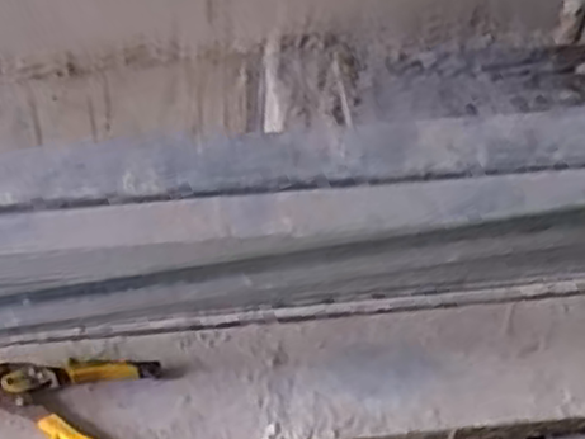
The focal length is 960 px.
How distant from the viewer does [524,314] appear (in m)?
1.155

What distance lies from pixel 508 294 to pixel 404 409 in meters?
0.203

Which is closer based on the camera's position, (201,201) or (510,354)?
(510,354)

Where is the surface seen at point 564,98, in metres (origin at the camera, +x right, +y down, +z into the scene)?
(0.427, -0.191, 1.533)

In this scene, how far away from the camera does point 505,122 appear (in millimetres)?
1408

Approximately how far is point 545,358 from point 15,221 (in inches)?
26.48

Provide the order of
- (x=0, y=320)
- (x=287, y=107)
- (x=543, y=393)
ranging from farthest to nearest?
(x=287, y=107), (x=543, y=393), (x=0, y=320)

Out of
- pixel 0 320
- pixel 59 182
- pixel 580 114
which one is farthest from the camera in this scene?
pixel 580 114

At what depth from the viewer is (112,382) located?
3.490 ft

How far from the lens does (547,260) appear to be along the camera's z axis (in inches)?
43.30

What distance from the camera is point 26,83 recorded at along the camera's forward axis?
192.6 cm

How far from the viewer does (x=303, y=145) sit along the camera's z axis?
52.06 inches

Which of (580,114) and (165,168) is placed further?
(580,114)

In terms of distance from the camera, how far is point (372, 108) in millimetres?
1552

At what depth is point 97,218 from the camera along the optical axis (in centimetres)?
125.6

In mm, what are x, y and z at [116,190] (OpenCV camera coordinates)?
(-238, -39, 1284)

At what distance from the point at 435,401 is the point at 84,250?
0.465 metres

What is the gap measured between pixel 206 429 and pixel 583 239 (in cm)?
45.6

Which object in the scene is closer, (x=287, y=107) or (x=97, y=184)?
(x=97, y=184)

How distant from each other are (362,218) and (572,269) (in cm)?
28.0

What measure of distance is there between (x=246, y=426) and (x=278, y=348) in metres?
0.105

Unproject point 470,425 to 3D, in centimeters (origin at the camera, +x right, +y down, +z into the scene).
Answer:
(19.5, 22.7, 107.0)

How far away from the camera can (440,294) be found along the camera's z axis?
113.8cm
